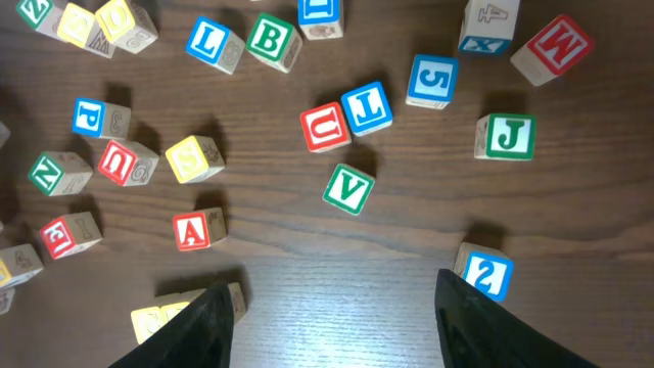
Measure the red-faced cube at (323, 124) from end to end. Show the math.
True size ≈ 3.2 cm
Endpoints: (318, 108), (331, 149)
Size in the image = √((331 − 318)² + (149 − 108)²) = 43 px
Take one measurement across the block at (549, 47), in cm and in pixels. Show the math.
True size ≈ 3.0 cm
Endpoints: (538, 34), (568, 69)
Size in the image = √((568 − 538)² + (69 − 34)²) = 46 px
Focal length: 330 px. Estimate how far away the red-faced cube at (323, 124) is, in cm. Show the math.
Depth = focal length × true size ÷ size in the image = 330 × 3.2 ÷ 43 = 24.6 cm
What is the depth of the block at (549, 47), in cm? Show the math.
Depth = focal length × true size ÷ size in the image = 330 × 3.0 ÷ 46 = 21.5 cm
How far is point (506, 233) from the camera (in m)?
0.253
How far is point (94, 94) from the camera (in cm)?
31.3
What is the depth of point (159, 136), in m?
0.303
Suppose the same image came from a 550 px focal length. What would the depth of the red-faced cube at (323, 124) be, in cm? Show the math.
Depth = focal length × true size ÷ size in the image = 550 × 3.2 ÷ 43 = 40.9 cm
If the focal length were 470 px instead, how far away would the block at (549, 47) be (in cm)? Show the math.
Depth = focal length × true size ÷ size in the image = 470 × 3.0 ÷ 46 = 30.7 cm
